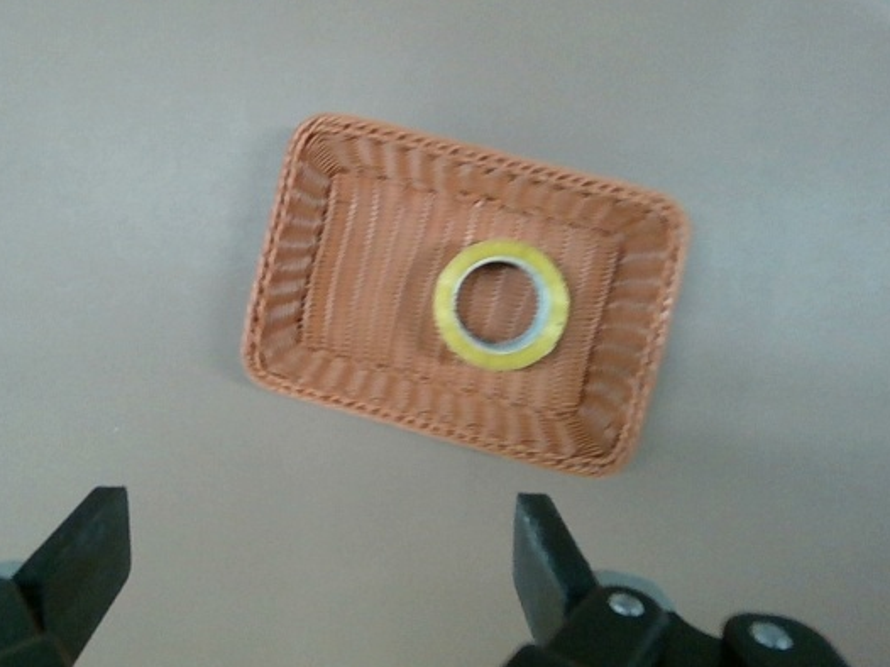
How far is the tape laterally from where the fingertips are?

14.0 centimeters to the right

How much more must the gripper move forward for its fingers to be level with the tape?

41.5 centimeters

